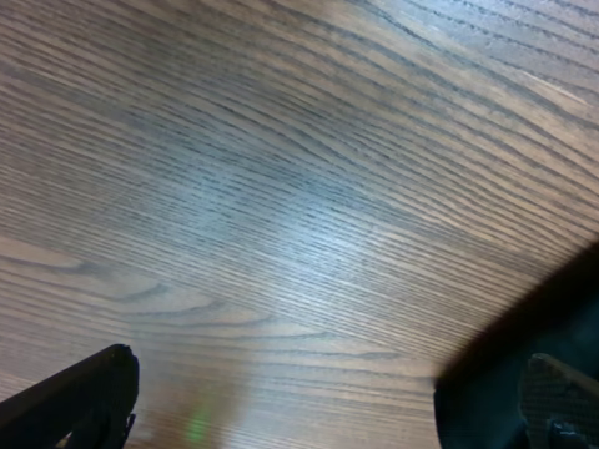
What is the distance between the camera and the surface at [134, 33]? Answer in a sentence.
The camera is 6.0 inches from the surface at [134, 33].
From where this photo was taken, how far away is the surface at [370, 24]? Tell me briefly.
5.6 inches from the camera.
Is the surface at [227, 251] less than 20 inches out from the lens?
yes
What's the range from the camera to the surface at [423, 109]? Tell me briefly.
6.2 inches.
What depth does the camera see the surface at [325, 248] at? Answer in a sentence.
Its depth is about 7.9 inches.
